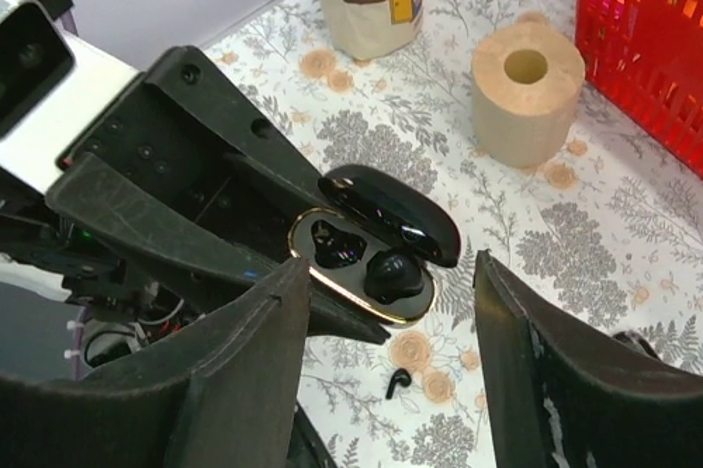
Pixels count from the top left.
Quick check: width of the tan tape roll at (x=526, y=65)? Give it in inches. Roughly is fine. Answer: 4
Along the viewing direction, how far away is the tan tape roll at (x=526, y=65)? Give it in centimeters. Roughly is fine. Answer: 53
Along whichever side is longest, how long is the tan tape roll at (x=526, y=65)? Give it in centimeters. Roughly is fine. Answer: 14
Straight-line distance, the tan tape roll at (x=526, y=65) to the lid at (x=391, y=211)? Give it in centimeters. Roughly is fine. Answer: 40
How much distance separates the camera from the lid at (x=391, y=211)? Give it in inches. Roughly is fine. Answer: 7
